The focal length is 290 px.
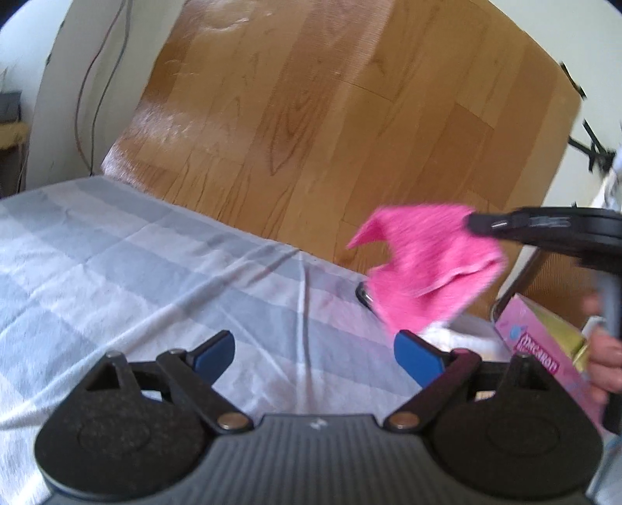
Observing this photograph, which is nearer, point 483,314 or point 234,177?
point 234,177

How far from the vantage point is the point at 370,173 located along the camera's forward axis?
0.426 m

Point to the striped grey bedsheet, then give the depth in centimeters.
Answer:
(156, 272), 21.6 centimeters

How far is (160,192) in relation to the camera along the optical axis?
0.391 meters

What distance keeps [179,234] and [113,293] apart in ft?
0.411

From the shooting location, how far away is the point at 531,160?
1.285 ft

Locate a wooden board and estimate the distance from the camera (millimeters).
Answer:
(311, 117), 395 millimeters

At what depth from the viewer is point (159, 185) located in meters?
0.391

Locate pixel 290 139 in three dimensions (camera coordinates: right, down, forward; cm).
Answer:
(-4.3, -19.2, 40.9)

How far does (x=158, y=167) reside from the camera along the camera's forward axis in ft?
1.280

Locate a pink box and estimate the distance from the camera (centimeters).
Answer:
[540,350], 30.6 centimeters

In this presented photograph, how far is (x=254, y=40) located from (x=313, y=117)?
0.169 m

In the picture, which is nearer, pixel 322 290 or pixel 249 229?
pixel 322 290

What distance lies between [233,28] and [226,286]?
1.361 ft

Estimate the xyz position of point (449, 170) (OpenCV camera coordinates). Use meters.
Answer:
(0.211, -0.155, 0.416)

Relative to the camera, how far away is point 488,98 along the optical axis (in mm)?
352

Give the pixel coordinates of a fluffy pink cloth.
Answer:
(423,264)

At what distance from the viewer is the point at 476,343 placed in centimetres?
35.1

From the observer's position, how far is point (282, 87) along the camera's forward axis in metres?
0.377

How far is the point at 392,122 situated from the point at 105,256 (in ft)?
1.339

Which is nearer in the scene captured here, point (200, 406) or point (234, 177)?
point (200, 406)
